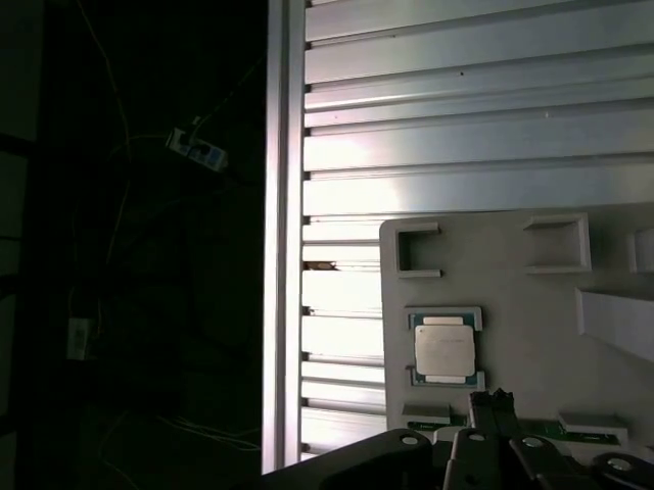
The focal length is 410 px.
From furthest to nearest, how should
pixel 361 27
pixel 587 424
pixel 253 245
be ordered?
pixel 253 245
pixel 361 27
pixel 587 424

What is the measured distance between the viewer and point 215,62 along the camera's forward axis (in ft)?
5.216

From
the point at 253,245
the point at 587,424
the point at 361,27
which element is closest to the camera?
the point at 587,424

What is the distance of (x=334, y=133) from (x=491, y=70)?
0.135m

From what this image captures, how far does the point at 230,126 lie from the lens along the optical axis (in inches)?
61.04

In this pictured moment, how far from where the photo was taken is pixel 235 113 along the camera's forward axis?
1545 mm

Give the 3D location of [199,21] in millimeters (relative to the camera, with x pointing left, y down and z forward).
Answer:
(508, -938, 1628)

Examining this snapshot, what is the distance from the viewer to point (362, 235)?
34.7cm

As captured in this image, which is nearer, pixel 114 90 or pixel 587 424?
pixel 587 424

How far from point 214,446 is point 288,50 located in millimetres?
1503

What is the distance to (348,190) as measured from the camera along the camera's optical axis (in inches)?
13.83

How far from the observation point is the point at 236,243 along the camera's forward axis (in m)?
1.518

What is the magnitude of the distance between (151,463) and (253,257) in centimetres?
93.9

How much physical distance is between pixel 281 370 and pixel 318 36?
0.308 m

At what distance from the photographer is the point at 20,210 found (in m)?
1.807

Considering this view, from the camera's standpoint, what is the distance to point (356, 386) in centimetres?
35.0

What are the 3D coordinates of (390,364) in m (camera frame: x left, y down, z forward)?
(-0.054, 0.092, 0.331)

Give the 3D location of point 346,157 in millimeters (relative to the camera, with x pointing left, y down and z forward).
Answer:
(-19, -83, 352)

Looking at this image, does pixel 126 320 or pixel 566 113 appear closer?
pixel 566 113

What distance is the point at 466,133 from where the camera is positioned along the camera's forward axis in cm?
32.2

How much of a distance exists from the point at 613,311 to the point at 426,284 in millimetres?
125

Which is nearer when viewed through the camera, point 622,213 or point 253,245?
point 622,213

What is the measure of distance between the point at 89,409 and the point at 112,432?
154 millimetres
